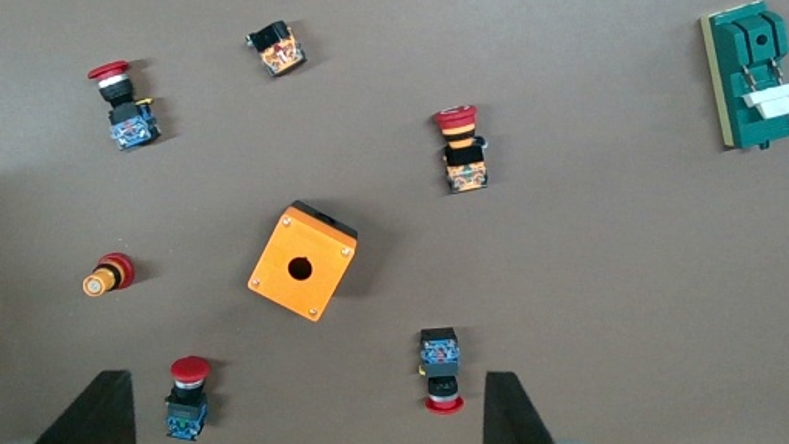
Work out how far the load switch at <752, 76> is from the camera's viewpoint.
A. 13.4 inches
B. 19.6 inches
B
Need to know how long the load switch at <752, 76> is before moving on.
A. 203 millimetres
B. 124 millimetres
B
